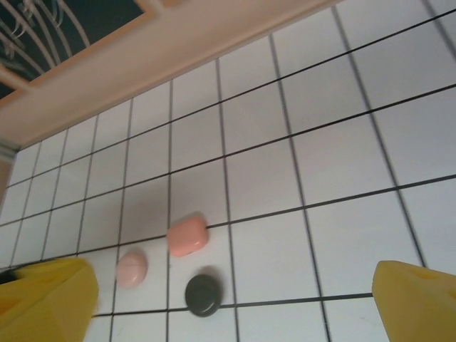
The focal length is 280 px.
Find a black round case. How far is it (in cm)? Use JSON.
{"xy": [204, 294], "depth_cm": 33.5}
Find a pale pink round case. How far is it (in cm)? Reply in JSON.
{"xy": [132, 267], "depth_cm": 40.6}
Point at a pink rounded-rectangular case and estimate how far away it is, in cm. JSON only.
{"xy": [187, 236], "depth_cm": 37.2}
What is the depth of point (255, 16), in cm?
46.0
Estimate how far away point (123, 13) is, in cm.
44.9
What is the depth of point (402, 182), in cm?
29.5
